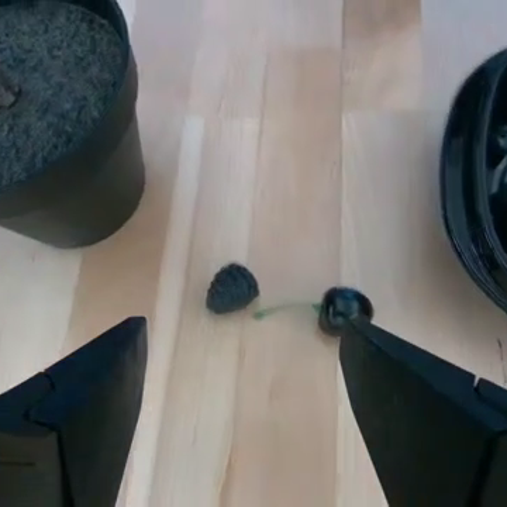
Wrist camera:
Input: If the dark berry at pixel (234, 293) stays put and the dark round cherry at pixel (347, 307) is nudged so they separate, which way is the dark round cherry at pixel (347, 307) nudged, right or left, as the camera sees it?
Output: right
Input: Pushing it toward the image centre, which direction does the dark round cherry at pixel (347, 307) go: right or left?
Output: left
